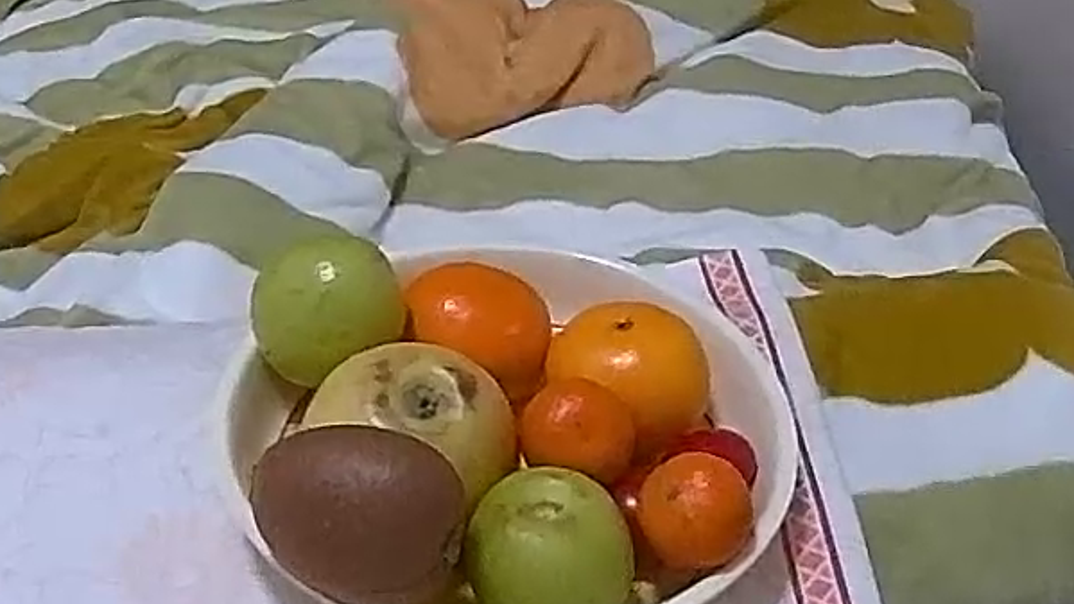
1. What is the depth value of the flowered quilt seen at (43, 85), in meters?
1.05 meters
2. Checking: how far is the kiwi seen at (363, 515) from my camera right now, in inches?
15 inches
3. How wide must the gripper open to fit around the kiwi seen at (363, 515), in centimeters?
6 centimeters
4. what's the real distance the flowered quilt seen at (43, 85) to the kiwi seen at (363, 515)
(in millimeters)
804 millimeters
